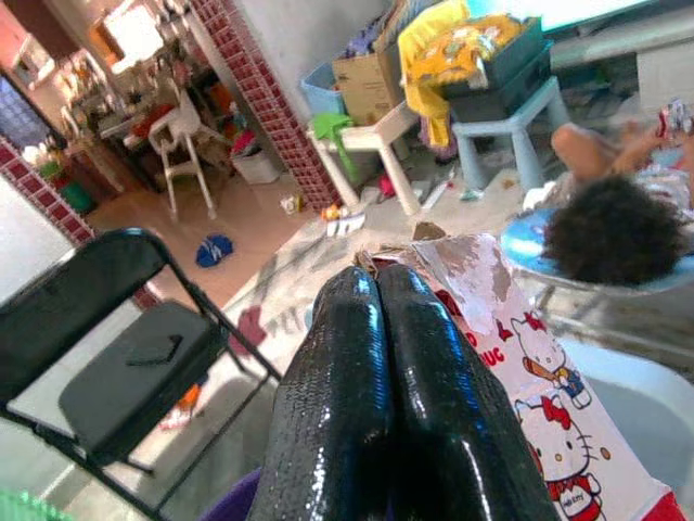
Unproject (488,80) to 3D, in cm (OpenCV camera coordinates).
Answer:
(42.0, -51.1, 129.1)

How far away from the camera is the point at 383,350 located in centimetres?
6.5

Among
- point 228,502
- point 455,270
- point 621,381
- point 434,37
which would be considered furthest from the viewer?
point 434,37

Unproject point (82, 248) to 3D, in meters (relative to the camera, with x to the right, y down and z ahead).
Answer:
(-0.496, -0.013, 0.830)

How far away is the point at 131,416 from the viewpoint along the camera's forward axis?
0.91 meters

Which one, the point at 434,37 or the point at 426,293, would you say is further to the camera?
the point at 434,37

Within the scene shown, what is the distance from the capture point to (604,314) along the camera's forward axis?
1.00m

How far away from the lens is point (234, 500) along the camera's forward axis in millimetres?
389

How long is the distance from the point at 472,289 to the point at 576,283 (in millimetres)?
690

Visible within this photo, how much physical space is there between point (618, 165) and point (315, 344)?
1.10 m

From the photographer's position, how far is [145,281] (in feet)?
3.21

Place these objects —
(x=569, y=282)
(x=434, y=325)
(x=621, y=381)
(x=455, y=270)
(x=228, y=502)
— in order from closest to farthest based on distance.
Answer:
(x=434, y=325)
(x=455, y=270)
(x=621, y=381)
(x=228, y=502)
(x=569, y=282)

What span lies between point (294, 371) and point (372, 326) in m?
0.01

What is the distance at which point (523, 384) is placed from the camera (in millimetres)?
121

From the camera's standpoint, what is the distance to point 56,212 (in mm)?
1366

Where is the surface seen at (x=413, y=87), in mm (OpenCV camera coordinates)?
(220, -543, 1429)

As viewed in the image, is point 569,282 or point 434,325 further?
point 569,282

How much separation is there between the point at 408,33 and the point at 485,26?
238 millimetres

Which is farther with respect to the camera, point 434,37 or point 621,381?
point 434,37

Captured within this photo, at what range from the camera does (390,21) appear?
1445 millimetres

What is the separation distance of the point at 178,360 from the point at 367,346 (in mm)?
1023

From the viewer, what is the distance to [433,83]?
1.37 meters

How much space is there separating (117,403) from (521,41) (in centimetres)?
146.7
